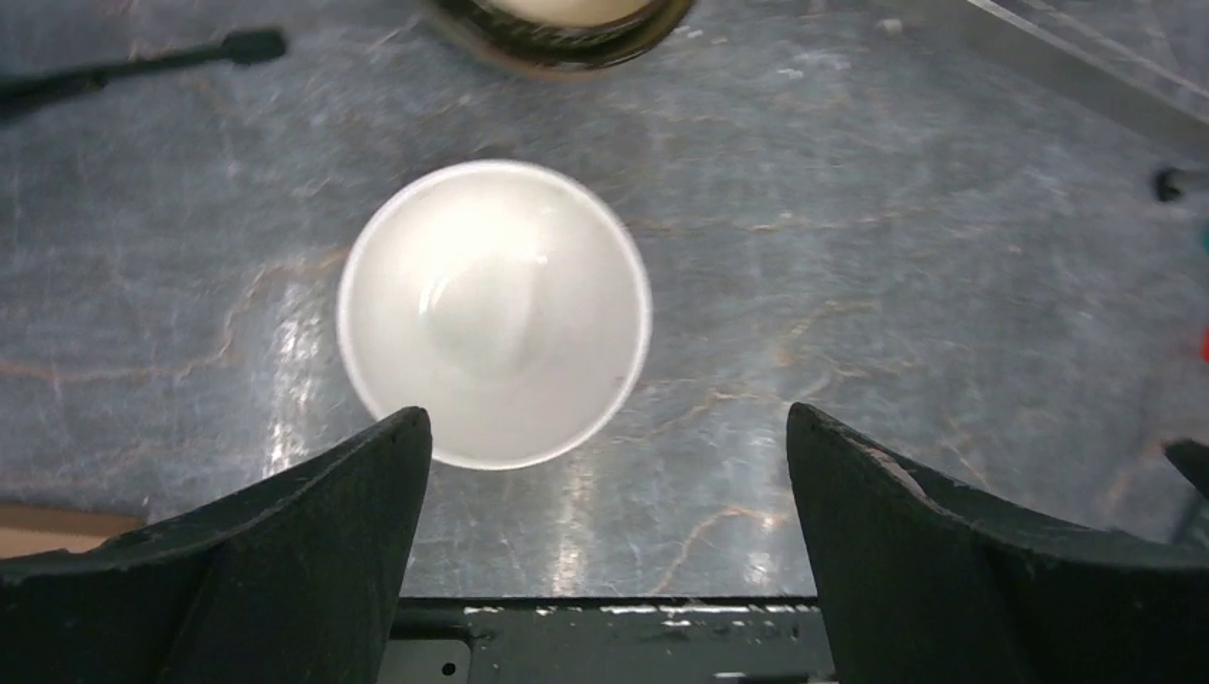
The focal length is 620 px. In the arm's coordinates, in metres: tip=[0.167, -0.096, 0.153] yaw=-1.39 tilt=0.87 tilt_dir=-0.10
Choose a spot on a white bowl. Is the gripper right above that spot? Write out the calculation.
White bowl: at (492, 309)
Spot straight below the gripper: (514, 369)
Error right in the image ~ -0.009 m
Error up in the image ~ 0.027 m
Image right, in the arm's axes = (cos(yaw), sin(yaw)) = (cos(-1.39), sin(-1.39)) = (0.180, -0.984)
Image up, in the arm's axes = (-sin(yaw), cos(yaw)) = (0.984, 0.180)
Move = error right * image right + error up * image up = -0.009 * (0.180, -0.984) + 0.027 * (0.984, 0.180) = (0.025, 0.014) m
Target = tip + move = (0.167, -0.096) + (0.025, 0.014) = (0.192, -0.082) m
Length of the move = sqrt(0.025**2 + 0.014**2) = 0.029 m
Lined up (within 0.02 m)? 0.029 >= 0.02, so no
